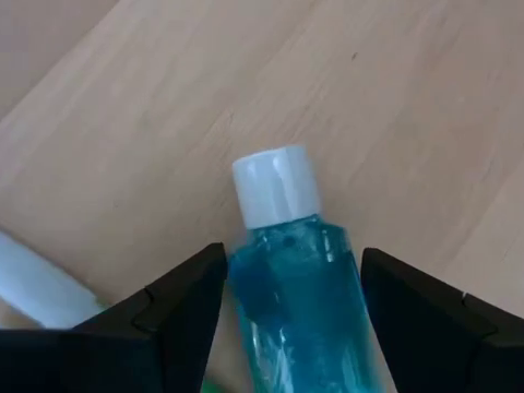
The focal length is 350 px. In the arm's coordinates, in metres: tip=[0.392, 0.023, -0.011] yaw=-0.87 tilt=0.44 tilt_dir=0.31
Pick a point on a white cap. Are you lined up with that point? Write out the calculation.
White cap: pixel (277, 187)
Where the gripper would land: (291, 261)
Gap right in the image ~ -0.008 m
Gap up in the image ~ 0.021 m
Image right, in the arm's axes = (cos(yaw), sin(yaw)) = (cos(-0.87), sin(-0.87)) = (0.645, -0.764)
Image up, in the arm's axes = (-sin(yaw), cos(yaw)) = (0.764, 0.645)
Move = gap right * image right + gap up * image up = -0.008 * (0.645, -0.764) + 0.021 * (0.764, 0.645) = (0.011, 0.020) m
New position = tip + move = (0.392, 0.023) + (0.011, 0.020) = (0.403, 0.043) m
Distance to move = sqrt(0.011**2 + 0.020**2) = 0.023 m
Lined up (within 0.02 m)? 0.023 >= 0.02, so no
